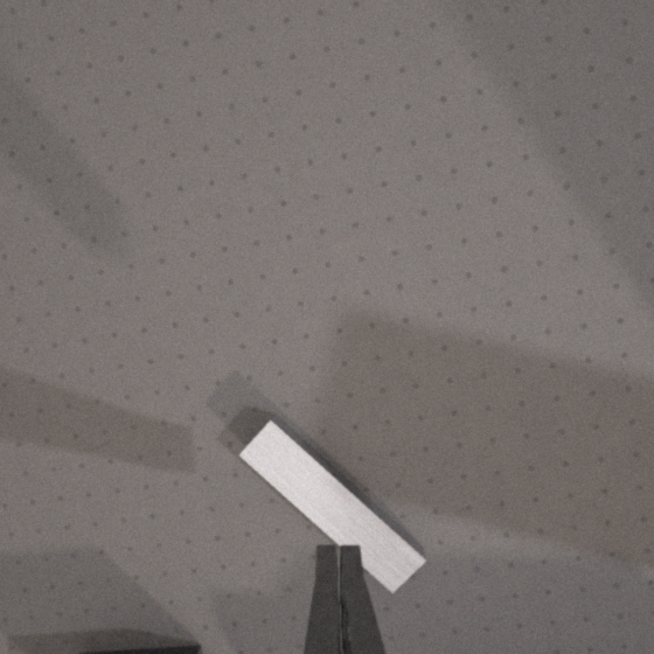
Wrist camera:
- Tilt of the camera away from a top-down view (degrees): 8°
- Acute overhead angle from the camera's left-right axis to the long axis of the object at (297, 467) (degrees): 42°
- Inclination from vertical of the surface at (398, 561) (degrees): 90°
